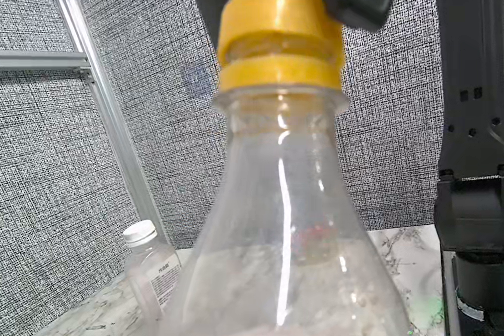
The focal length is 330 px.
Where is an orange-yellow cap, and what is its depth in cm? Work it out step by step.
Location: (277, 21)
Edges: (218, 38), (342, 37)
Size in the image = √((342 − 218)² + (38 − 37)²) = 124 px
Real size ≈ 2.6 cm
Distance from the camera = focal length × real size / size in the image = 330 × 2.6 / 124 = 6.9 cm
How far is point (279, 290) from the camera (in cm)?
5.9
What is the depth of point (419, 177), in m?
0.633
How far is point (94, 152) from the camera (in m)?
0.767
